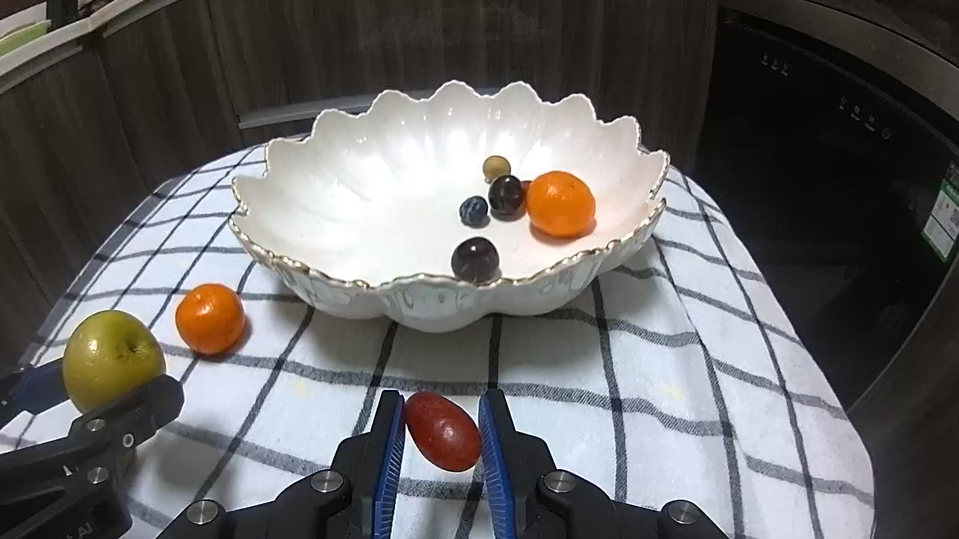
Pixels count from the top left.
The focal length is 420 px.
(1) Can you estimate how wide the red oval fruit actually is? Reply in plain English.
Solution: Around 1.8 cm, I'd say.
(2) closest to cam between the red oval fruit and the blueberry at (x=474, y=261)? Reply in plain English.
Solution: It's the red oval fruit.
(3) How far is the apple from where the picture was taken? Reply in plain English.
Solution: Close to 12.0 cm.
